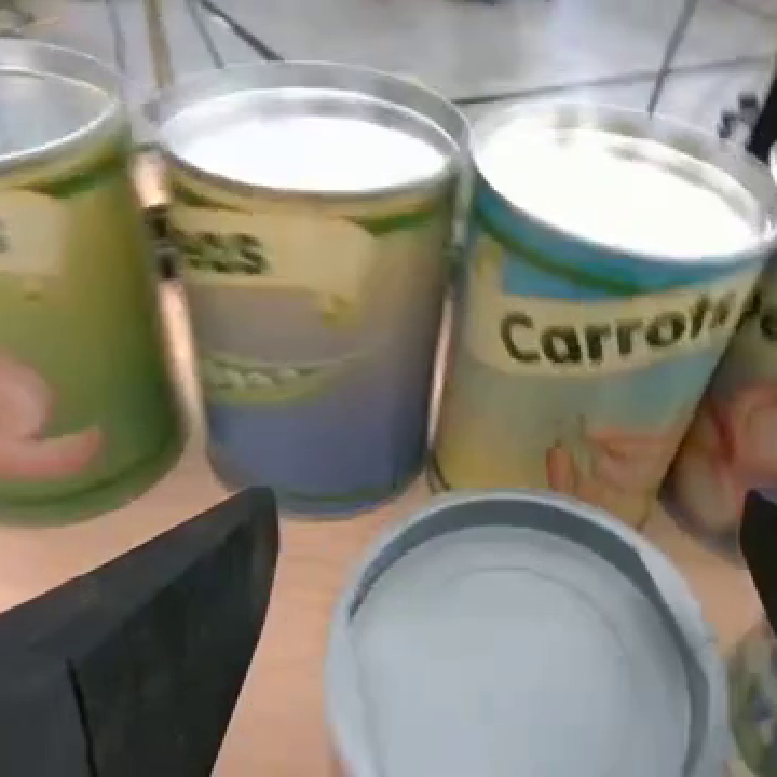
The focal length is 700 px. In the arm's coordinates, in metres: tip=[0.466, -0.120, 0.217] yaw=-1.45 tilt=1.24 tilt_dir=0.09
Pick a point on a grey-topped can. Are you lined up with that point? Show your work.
Grey-topped can: at (523, 635)
Where the gripper would land if lowered vertically: (505, 587)
Error right in the image ≈ 0.002 m
Error up in the image ≈ -0.007 m
Image right, in the arm's axes = (cos(yaw), sin(yaw)) = (cos(-1.45), sin(-1.45)) = (0.121, -0.993)
Image up, in the arm's axes = (-sin(yaw), cos(yaw)) = (0.993, 0.121)
Move = error right × image right + error up × image up = 0.002 × (0.121, -0.993) + (-0.007) × (0.993, 0.121) = (-0.007, -0.003) m
New position = tip + move = (0.466, -0.120) + (-0.007, -0.003) = (0.459, -0.123) m
Length of the move = √((-0.007)² + (-0.003)²) = 0.008 m
Lined up (within 0.02 m)? 0.008 < 0.02, so yes
